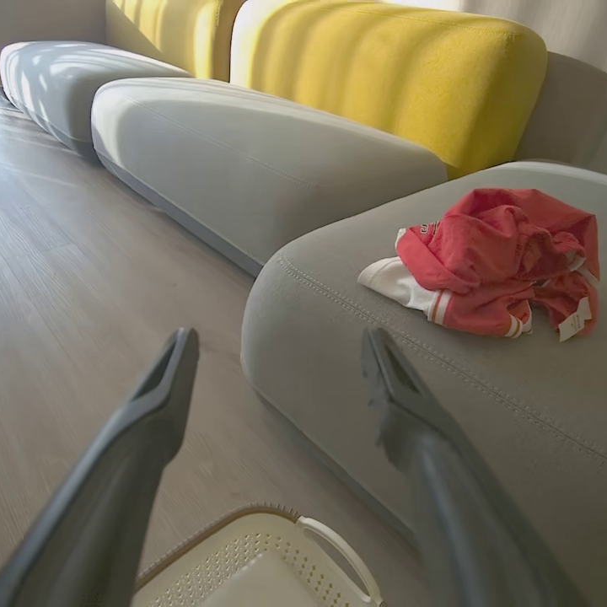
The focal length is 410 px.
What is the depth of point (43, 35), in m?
2.263
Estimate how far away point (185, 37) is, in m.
1.850
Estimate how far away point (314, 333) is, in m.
0.529
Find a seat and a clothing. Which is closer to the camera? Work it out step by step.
Seat: pixel (583, 414), depth ≈ 37.7 cm
Clothing: pixel (501, 258), depth ≈ 41.7 cm
Compare the depths: 37.7 < 41.7
Answer: seat
